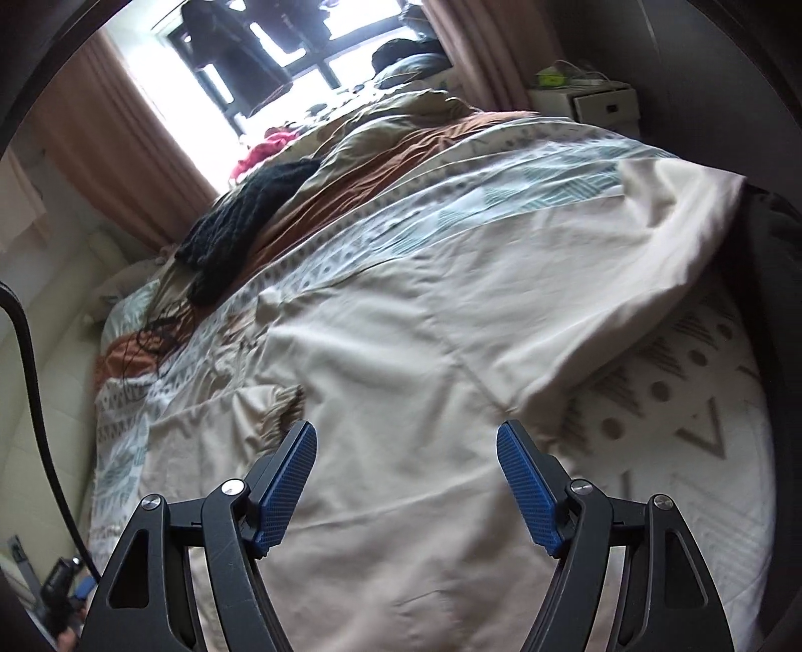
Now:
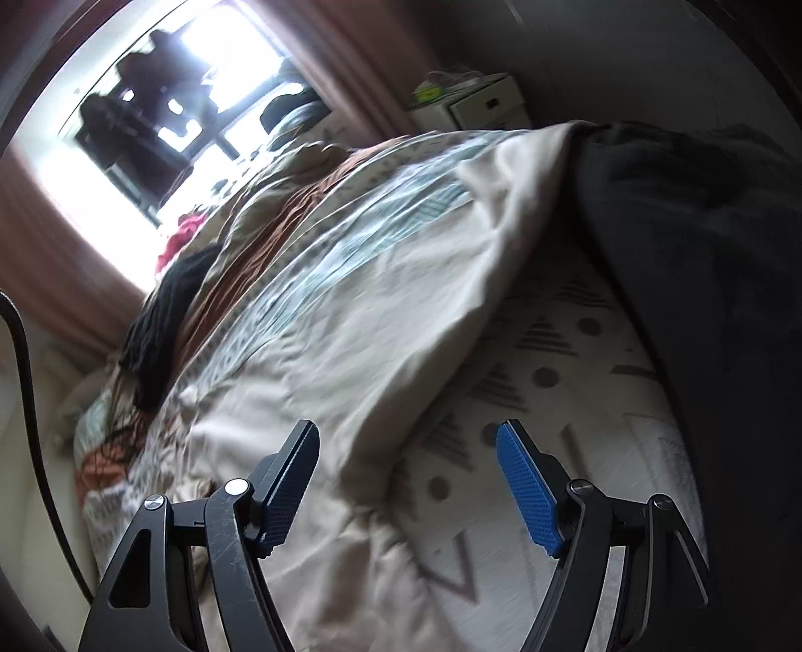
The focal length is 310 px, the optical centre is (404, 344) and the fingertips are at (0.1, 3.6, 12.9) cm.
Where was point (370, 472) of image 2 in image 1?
[559, 401]
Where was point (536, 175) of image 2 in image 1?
[722, 206]
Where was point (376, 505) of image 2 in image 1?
[553, 436]
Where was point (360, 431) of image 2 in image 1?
[562, 360]
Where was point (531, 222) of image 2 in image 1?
[717, 239]
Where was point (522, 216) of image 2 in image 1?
[713, 231]
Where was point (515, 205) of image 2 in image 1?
[707, 220]
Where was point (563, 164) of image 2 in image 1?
[738, 206]
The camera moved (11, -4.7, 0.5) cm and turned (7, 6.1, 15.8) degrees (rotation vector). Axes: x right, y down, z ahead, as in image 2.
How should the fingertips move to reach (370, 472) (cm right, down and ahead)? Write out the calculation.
Match in image 1: (559, 401)
Lens distortion: too large to triangulate
Estimated depth ~ 17.7 cm
Right of the camera ~ -2.1 cm
Down from the camera ~ 7.8 cm
Offset = (right, down, depth) - fingertips = (-2.1, 7.8, 17.7) - (0.1, 3.6, 12.9) = (-2.2, 4.2, 4.8) cm
Would closing now pinch that exact spot? no
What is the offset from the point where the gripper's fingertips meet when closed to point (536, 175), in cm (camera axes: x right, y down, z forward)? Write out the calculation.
Match in image 1: (722, 206)
Lens distortion: too large to triangulate
Estimated depth ~ 16.5 cm
Right of the camera ~ 8.5 cm
Down from the camera ~ -10.9 cm
Offset = (right, down, depth) - fingertips = (8.5, -10.9, 16.5) - (0.1, 3.6, 12.9) = (8.4, -14.5, 3.6) cm
Would closing now pinch that exact spot? no
